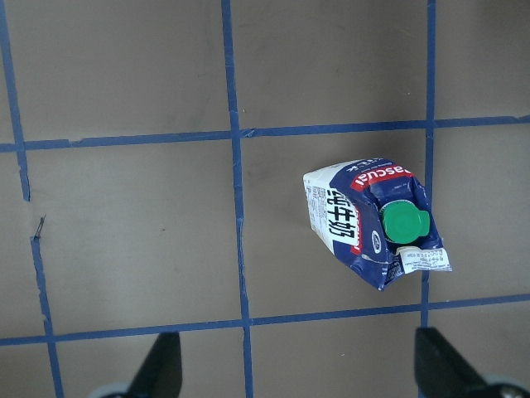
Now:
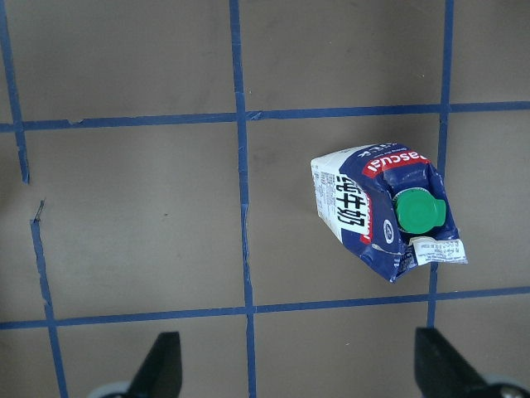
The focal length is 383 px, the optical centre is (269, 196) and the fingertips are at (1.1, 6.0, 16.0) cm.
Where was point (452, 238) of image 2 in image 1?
[436, 247]
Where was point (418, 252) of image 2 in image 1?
[405, 261]
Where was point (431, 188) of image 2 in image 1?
[416, 200]
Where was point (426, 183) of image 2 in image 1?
[410, 196]
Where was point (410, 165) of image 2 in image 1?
[395, 178]
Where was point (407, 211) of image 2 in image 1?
[392, 222]
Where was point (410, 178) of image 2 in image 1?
[395, 191]
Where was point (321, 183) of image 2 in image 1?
[313, 197]
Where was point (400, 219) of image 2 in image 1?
[386, 230]
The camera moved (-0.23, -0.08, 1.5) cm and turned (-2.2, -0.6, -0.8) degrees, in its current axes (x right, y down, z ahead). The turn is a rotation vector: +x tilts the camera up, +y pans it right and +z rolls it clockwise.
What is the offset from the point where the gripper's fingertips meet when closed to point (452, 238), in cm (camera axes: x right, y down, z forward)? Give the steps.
Same point in image 1: (436, 247)
Lens distortion: small
Corrected for the turn = (436, 247) rotated by (2.2, 0.6, 0.8) degrees = (439, 235)
Disparity in x = 439 − 452 = -13 px
Pixels from centre = 439 − 269 = 170 px
Depth = (focal length × move right − pixels from centre × move ahead) / disparity = (383 × (-0.23) − 170 × 1.5) / (-13) = (-88.09 − 255) / (-13) = -343.09 / (-13) = 26.4 cm
Right of the camera = (x − centre x) × depth / focal length = (452 − 269) × 26.4 / 383 = 12.6 cm
Down from the camera = (y − centre y) × depth / focal length = (238 − 196) × 26.4 / 383 = 2.9 cm
Offset = (right, down, depth) − fingertips = (12.6, 2.9, 26.4) − (1.1, 6.0, 16.0) = (11.5, -3.1, 10.4) cm
Would the fingertips close on that exact spot? no
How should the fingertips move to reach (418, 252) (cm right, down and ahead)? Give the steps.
Same point in image 1: (405, 261)
Lens distortion: small, but there's too little parallax to triangulate reliably
Depth ≈ 27.3 cm
Right of the camera = (x − centre x) × depth / focal length = (418 − 269) × 27.3 / 383 = 10.6 cm
Down from the camera = (y − centre y) × depth / focal length = (252 − 196) × 27.3 / 383 = 4.0 cm
Offset = (right, down, depth) − fingertips = (10.6, 4.0, 27.3) − (1.1, 6.0, 16.0) = (9.5, -2.0, 11.3) cm
Would the fingertips close on that exact spot? no
